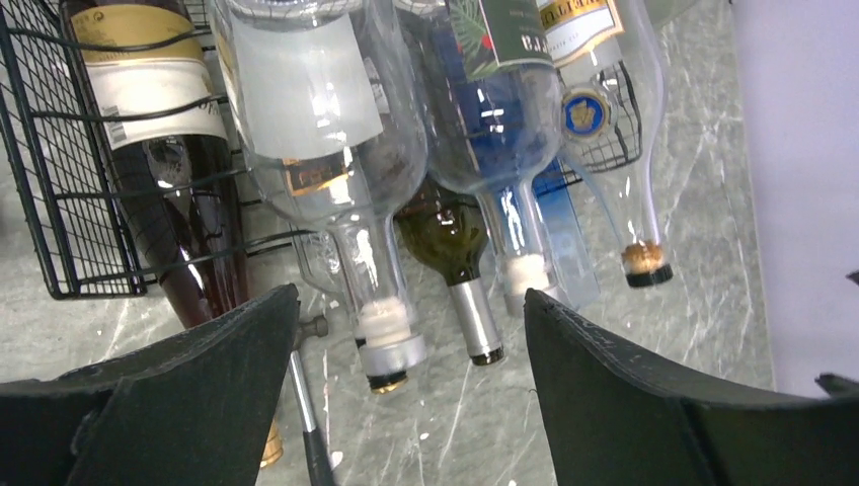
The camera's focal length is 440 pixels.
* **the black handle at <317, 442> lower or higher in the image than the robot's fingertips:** lower
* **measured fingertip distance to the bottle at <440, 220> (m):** 0.190
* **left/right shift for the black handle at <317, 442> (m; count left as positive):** 0.081
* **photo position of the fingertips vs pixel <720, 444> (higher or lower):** higher
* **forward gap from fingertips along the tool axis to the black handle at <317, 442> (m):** 0.014
